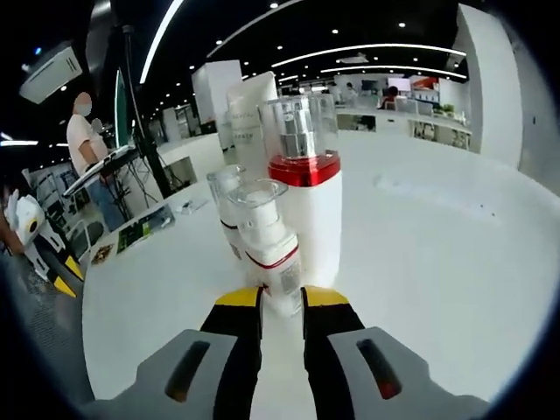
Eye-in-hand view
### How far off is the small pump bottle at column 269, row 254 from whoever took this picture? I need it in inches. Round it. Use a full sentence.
The distance between the lens and the small pump bottle at column 269, row 254 is 4in.

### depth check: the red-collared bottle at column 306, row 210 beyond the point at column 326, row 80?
No

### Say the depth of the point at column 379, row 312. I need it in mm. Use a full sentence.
The estimated depth of the point at column 379, row 312 from the camera is 130mm.

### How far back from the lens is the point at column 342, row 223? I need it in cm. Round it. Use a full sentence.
The point at column 342, row 223 appears at a camera distance of 25cm.

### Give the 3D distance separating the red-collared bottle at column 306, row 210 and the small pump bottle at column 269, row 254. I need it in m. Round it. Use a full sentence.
In the real scene, the red-collared bottle at column 306, row 210 and the small pump bottle at column 269, row 254 are separated by 0.03m, point to point.

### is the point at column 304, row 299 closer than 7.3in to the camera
Yes

